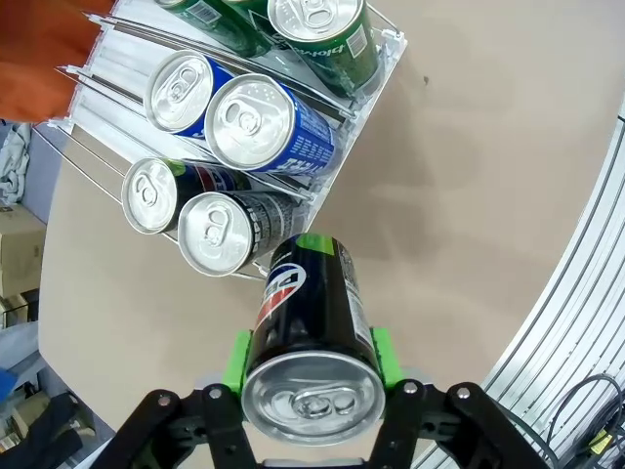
What's the 3D distance the point at 383,194 to the point at 565,428?
Roughly 0.502 metres
From this vantage point, how far off is the point at 536,265?
Roughly 0.276 metres
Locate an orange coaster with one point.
No orange coaster in view
I'm trying to figure out how much farther back the point at 340,39 is than the dark can at 308,304. Any idea?
Roughly 0.037 metres
